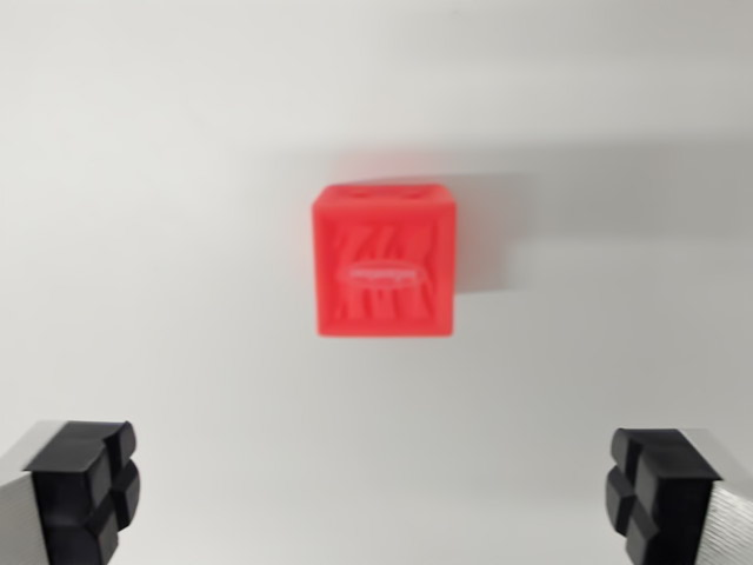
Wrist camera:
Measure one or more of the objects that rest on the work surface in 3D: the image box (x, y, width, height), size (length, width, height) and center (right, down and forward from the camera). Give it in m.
- red cube block: [313, 185, 142, 152], [0.054, 0.052, 0.052], [0.004, -0.013, 0.250] m

